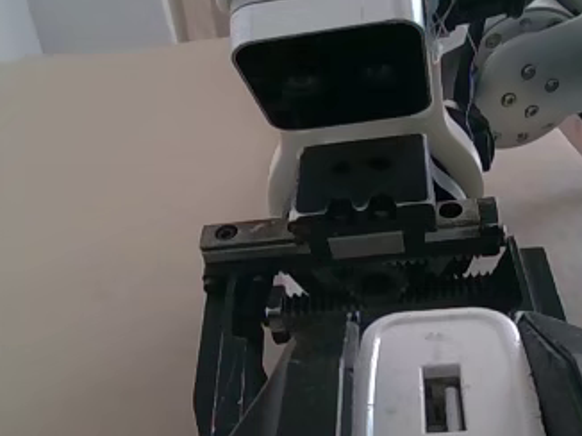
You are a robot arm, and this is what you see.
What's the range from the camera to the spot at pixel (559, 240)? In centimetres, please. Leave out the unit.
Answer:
27.7
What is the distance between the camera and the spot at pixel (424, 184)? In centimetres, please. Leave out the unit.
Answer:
17.5
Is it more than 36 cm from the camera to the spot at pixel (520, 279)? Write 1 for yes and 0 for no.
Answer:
0
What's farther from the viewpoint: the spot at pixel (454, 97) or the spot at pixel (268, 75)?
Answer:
spot at pixel (454, 97)
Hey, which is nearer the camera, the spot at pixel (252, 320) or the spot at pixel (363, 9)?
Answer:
spot at pixel (363, 9)
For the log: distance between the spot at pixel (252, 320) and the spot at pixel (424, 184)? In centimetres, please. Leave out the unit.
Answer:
5.8
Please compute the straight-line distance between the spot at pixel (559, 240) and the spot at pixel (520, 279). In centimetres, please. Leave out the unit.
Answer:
11.4
